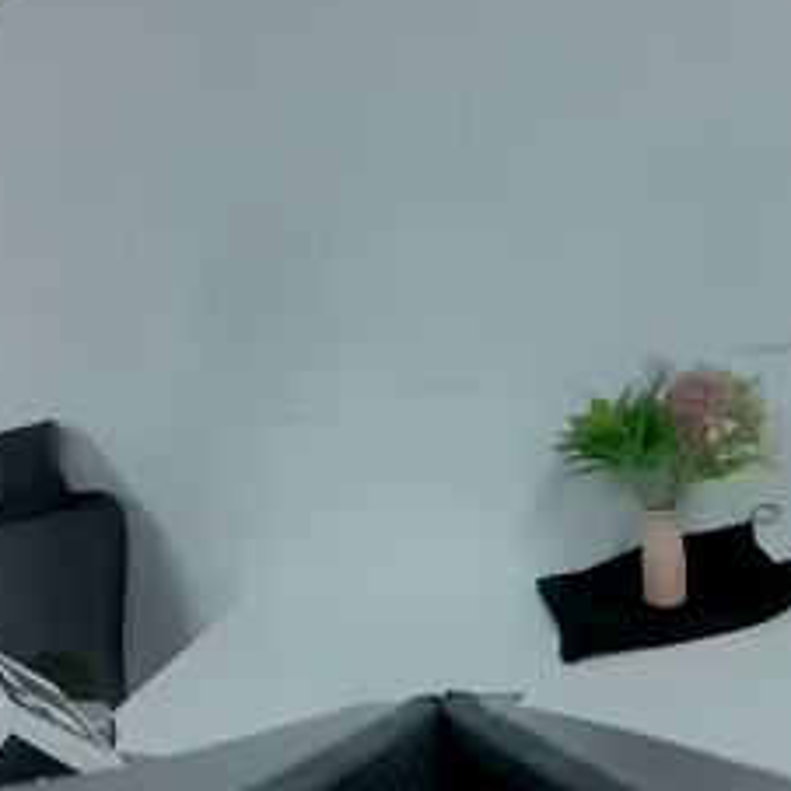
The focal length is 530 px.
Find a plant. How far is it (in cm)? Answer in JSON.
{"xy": [698, 425], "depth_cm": 57.3}
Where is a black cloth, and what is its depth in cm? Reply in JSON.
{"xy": [736, 586], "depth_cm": 62.6}
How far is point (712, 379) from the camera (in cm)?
56.9
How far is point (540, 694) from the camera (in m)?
0.514
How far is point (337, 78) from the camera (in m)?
0.710
